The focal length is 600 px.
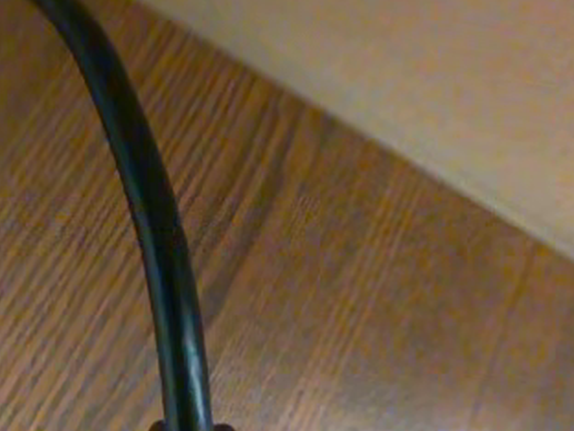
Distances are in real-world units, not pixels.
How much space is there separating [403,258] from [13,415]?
0.442ft

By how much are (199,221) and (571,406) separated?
14.1 cm

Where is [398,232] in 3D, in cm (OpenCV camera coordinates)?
(3.7, 0.6, 21.4)

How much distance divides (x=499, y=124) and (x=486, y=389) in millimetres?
87

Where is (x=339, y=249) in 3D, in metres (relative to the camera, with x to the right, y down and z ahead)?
(0.017, 0.012, 0.206)

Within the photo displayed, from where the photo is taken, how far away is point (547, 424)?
0.21 metres

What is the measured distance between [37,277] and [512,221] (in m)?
0.17

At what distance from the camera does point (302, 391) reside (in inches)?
7.41

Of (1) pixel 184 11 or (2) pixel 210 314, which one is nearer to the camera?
(2) pixel 210 314

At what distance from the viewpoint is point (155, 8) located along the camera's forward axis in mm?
210

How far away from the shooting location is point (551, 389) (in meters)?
0.22

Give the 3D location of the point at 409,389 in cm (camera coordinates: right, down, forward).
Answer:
(3.9, 5.7, 20.0)

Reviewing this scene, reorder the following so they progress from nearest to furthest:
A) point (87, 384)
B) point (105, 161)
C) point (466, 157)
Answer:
point (87, 384) → point (105, 161) → point (466, 157)

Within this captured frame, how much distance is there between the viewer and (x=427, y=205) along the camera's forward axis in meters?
0.22

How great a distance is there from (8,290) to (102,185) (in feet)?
0.14

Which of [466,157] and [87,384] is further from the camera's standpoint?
[466,157]

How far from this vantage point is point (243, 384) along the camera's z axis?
7.21 inches

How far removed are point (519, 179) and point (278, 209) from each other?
3.21 inches

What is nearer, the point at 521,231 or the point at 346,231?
the point at 346,231

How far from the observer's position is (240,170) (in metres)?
0.20

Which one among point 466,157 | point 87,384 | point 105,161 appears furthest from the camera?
point 466,157

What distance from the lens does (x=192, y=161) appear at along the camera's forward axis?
0.650 feet

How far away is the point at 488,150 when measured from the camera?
20.8cm
